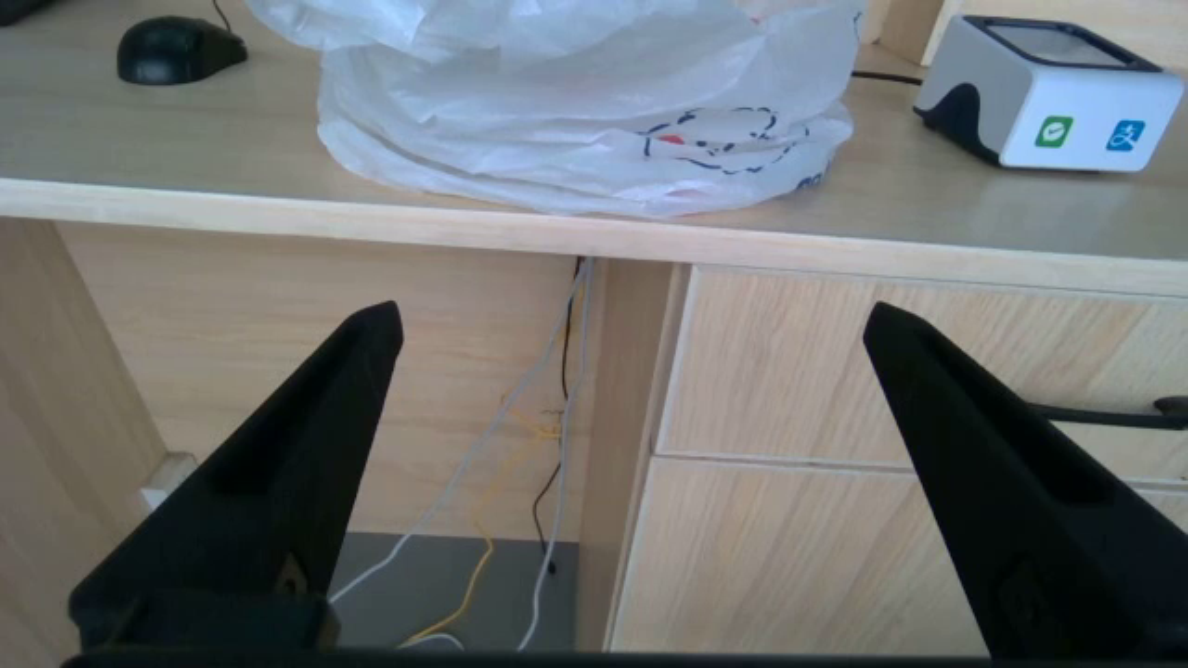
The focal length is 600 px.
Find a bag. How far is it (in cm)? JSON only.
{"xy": [578, 93], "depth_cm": 23.3}
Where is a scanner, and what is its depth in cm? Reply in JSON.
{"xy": [1049, 93], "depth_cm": 33.2}
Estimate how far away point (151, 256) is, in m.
0.809
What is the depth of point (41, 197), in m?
0.274
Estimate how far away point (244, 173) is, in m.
0.287
